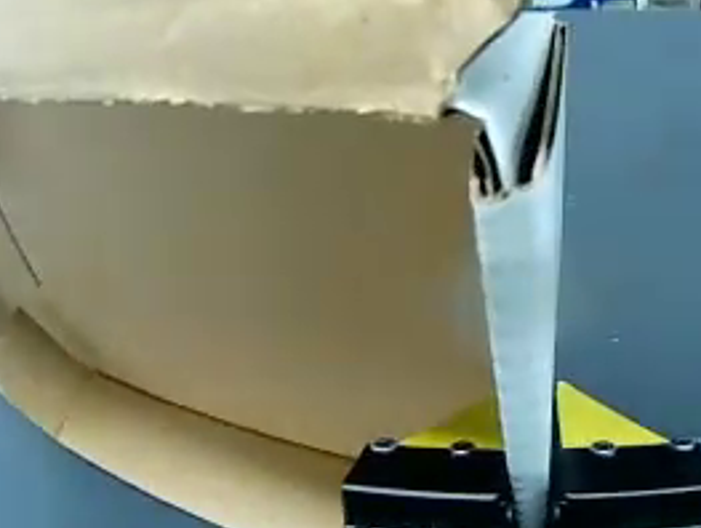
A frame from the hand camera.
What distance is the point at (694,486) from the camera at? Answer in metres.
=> approximately 0.065 metres
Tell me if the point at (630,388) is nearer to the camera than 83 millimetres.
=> nope
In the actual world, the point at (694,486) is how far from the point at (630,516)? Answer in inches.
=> approximately 0.4 inches
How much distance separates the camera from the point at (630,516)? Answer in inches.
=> approximately 2.6 inches
